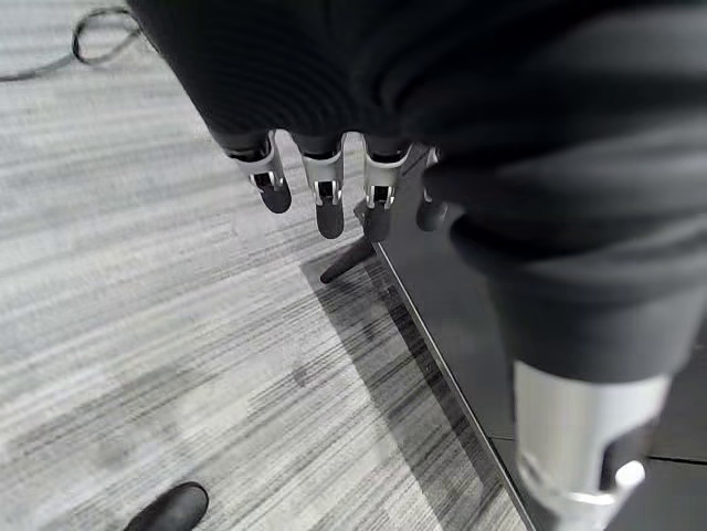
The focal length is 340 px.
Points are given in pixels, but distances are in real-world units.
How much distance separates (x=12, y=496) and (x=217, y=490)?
0.242 metres

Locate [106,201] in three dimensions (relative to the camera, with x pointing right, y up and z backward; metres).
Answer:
(-0.419, 0.143, -0.571)

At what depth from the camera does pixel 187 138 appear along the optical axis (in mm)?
663

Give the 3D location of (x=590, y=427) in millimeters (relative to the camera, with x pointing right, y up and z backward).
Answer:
(41, -25, -61)

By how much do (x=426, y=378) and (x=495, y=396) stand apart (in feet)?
0.904

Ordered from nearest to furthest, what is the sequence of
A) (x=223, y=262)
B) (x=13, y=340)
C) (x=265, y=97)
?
(x=265, y=97) < (x=13, y=340) < (x=223, y=262)

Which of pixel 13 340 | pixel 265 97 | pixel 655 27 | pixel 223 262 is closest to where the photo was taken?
pixel 655 27

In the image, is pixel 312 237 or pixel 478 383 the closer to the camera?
pixel 478 383

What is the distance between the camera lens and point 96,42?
2.060 feet

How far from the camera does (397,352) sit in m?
0.748

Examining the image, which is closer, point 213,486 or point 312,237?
point 213,486

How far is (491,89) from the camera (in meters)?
0.044

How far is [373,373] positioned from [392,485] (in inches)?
8.19

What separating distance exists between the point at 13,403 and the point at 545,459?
2.046ft

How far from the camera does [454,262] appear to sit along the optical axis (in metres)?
0.457

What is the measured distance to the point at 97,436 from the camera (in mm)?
474

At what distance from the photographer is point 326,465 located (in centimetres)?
60.9

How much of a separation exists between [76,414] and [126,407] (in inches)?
2.25

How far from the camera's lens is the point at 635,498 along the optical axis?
39.4 cm

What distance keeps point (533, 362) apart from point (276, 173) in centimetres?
12.3

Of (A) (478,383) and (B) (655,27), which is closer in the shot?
(B) (655,27)

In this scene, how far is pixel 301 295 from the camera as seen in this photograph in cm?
67.5

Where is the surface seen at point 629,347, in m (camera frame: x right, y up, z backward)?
(0.040, -0.009, -0.051)
